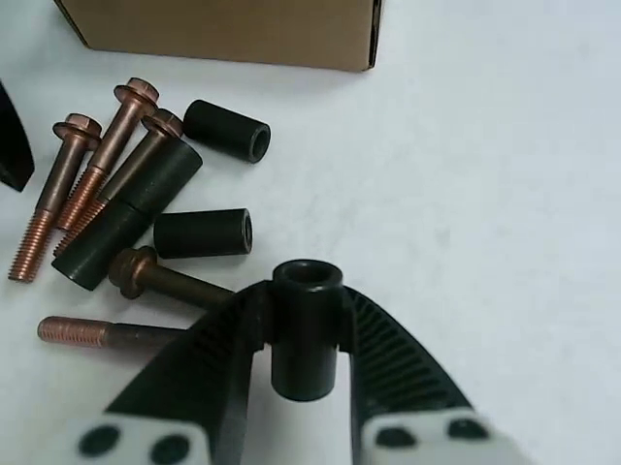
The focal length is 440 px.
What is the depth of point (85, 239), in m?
0.167
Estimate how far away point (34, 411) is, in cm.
15.6
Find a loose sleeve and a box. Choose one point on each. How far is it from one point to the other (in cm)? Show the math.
Loose sleeve: at (202, 233), depth ≈ 16.7 cm
Box: at (224, 34), depth ≈ 20.4 cm
Difference in the image plane ≈ 9.3 cm
Depth difference = 20.4 − 16.7 = 3.7 cm
Straight-line distance = √(difference in the image plane² + depth difference²) = √(9.3² + 3.7²) = 10.0 cm
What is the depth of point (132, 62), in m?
0.226
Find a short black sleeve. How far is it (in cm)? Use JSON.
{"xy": [306, 325], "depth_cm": 11.8}
